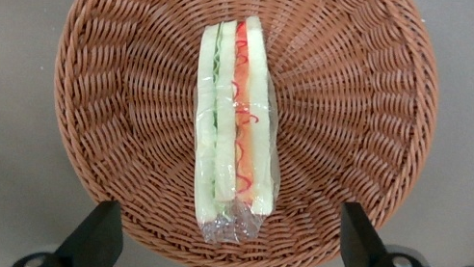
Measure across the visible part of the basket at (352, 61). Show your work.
Actual size ~ 28.8 cm
Opposite edges: (55, 90), (436, 90)
Apparent size = 436 - 55 = 381 px
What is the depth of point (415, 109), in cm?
27.8
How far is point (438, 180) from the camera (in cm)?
34.6
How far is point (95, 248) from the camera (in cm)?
12.4
